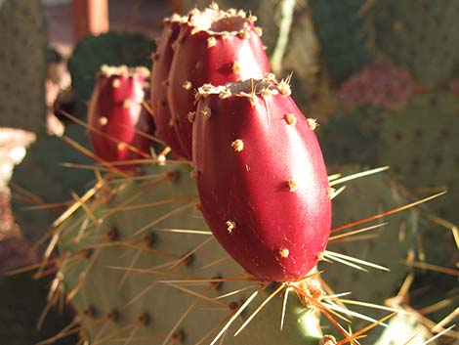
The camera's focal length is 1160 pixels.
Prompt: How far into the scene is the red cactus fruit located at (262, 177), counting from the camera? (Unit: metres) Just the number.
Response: 0.381

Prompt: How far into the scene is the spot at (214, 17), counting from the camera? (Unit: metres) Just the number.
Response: 0.436

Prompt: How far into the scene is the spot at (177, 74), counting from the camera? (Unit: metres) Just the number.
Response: 0.429

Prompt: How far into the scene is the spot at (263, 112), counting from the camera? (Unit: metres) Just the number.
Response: 0.378

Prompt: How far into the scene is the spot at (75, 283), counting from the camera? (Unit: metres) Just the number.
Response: 0.513

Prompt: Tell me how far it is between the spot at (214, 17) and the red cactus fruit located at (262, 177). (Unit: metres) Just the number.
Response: 0.083

